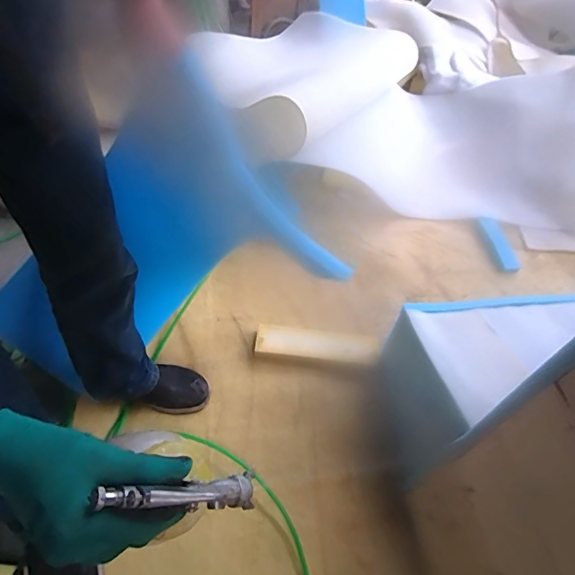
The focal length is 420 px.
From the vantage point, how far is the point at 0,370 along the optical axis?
1.968 feet

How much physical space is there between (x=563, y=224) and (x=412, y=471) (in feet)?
3.37

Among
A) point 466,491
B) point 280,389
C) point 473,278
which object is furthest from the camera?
point 473,278

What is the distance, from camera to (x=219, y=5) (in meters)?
1.72

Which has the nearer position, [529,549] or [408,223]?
[529,549]

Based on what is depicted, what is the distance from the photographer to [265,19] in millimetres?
1771

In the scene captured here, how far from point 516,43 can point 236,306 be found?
1619 millimetres

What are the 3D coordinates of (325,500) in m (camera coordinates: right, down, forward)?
(0.075, 0.423, 0.833)

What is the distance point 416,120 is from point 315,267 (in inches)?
32.54

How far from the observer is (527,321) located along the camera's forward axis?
84.1cm

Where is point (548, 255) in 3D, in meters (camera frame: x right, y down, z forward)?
(0.799, -0.099, 1.285)

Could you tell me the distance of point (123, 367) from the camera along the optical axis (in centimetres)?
83.9

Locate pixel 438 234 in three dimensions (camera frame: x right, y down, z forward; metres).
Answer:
(0.478, -0.167, 1.334)

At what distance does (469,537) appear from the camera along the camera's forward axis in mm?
617

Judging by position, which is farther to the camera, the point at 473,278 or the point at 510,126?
the point at 510,126

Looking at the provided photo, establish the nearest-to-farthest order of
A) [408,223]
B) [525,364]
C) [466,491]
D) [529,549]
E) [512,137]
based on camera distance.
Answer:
1. [529,549]
2. [466,491]
3. [525,364]
4. [408,223]
5. [512,137]

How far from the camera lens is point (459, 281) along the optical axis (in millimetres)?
1194

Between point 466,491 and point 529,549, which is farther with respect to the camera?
point 466,491

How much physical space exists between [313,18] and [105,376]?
63.87 inches

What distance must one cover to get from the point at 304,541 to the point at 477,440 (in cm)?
40.5

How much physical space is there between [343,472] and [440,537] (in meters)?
0.22

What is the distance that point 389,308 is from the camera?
1122mm

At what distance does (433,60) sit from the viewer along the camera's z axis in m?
1.64
